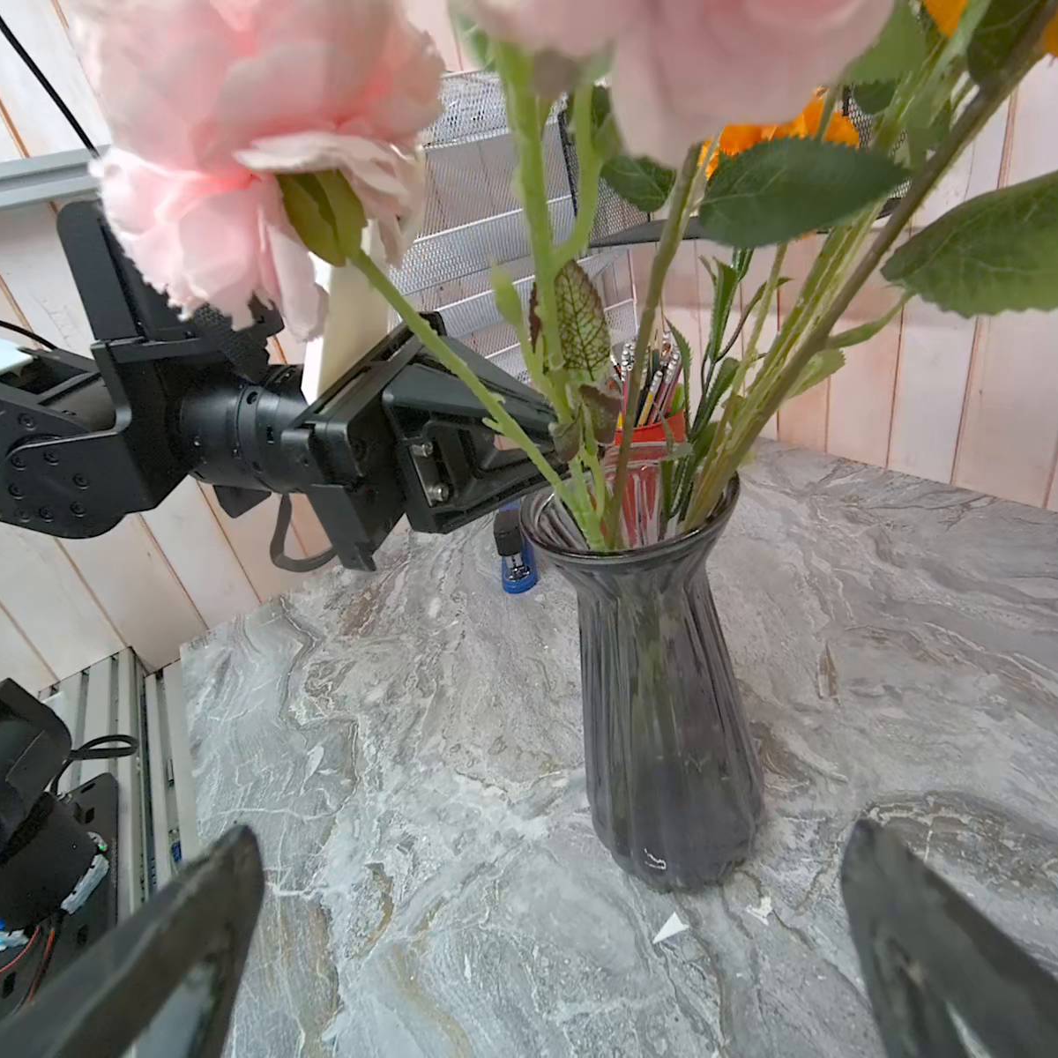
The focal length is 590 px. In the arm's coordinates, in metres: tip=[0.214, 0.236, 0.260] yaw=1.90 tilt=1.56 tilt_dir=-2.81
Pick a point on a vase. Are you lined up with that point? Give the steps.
Vase: at (670, 747)
Going straight down, the gripper lands: below the picture
Error right in the picture ≈ 0.023 m
Error up in the picture ≈ 0.148 m
Picture right, in the arm's axes = (cos(yaw), sin(yaw)) = (cos(1.90), sin(1.90)) = (-0.323, 0.946)
Picture up, in the arm's axes = (-sin(yaw), cos(yaw)) = (-0.946, -0.323)
Move = error right × picture right + error up × picture up = 0.023 × (-0.323, 0.946) + 0.148 × (-0.946, -0.323) = (-0.147, -0.026) m
New position = tip + move = (0.214, 0.236) + (-0.147, -0.026) = (0.067, 0.210) m
Distance to move = √((-0.147)² + (-0.026)²) = 0.149 m
Lined up (within 0.02 m)? 0.149 ≥ 0.02, so no
